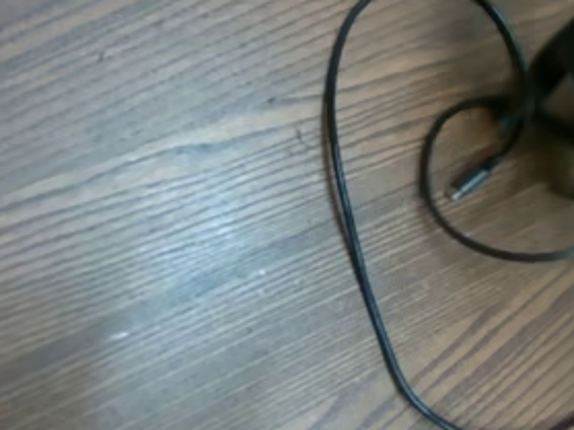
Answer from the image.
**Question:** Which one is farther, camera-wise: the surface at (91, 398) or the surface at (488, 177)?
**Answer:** surface at (488, 177)

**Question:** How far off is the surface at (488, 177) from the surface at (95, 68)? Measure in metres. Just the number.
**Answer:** 0.233

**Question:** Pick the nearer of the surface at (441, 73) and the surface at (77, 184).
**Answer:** surface at (77, 184)

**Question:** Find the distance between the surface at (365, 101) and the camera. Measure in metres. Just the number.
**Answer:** 0.399

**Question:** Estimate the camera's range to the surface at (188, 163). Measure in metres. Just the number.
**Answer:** 0.369

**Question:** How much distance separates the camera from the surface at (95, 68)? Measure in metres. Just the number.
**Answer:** 0.366

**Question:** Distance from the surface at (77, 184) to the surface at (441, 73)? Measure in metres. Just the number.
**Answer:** 0.221

